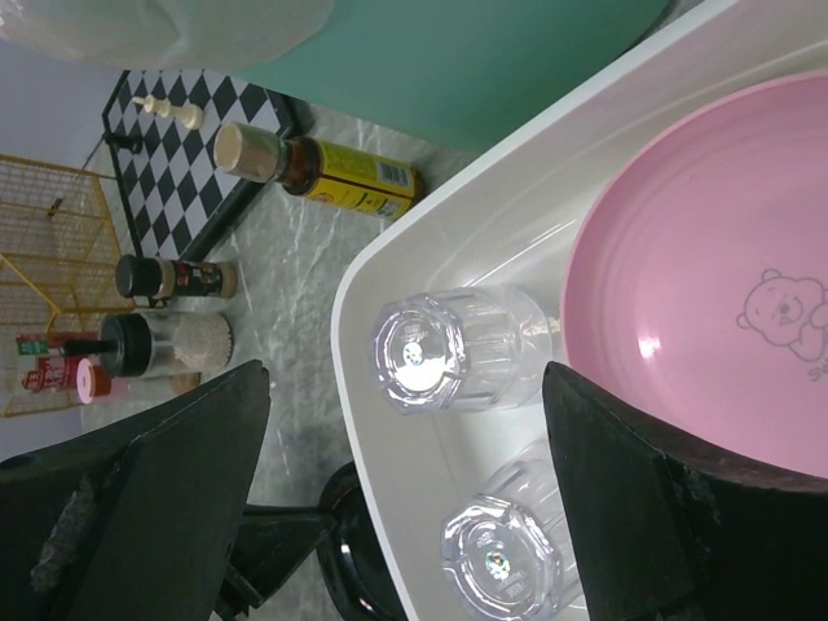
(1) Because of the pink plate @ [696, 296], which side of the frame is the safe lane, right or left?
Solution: Left
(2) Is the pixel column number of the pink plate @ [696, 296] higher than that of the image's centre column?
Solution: Yes
